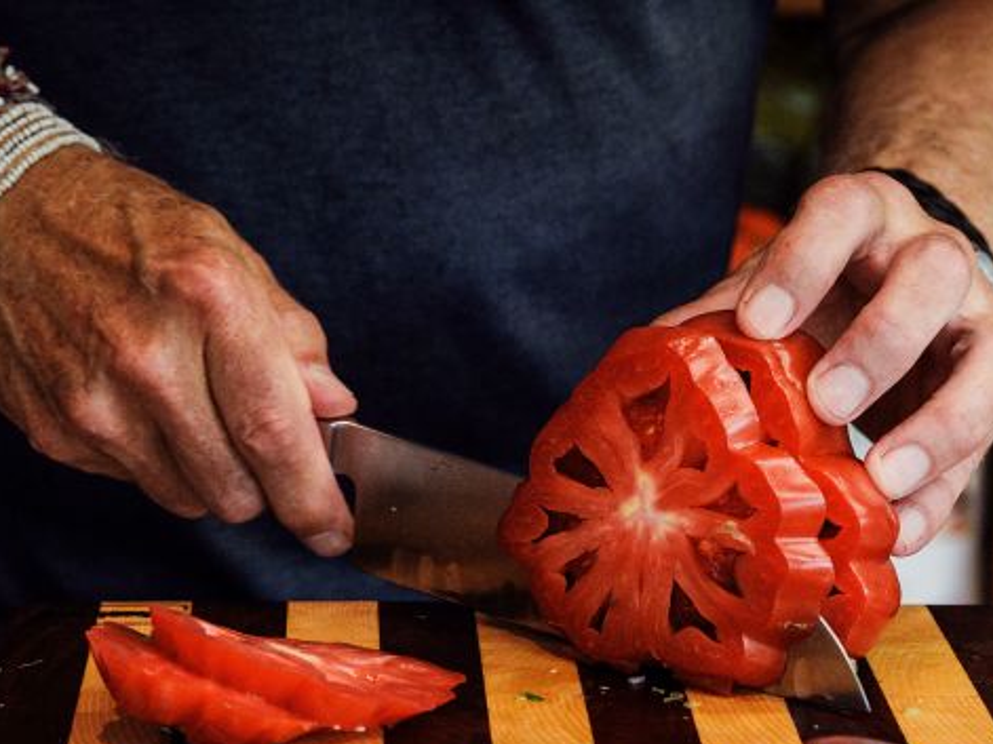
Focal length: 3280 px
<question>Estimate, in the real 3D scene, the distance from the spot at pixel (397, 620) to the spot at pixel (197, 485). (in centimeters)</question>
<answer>7.8 centimeters</answer>
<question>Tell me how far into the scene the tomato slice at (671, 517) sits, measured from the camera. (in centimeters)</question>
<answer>99.7 centimeters</answer>
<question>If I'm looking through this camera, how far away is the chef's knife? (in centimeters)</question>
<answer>106.2 centimeters</answer>
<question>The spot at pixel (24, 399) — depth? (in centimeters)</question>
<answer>108.7 centimeters</answer>
